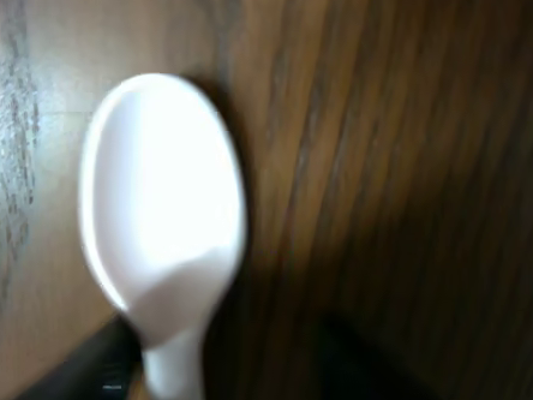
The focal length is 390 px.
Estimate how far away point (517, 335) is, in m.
0.096
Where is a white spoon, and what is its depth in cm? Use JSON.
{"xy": [162, 209], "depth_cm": 8.2}
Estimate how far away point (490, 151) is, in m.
0.083
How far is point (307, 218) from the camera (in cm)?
8.8
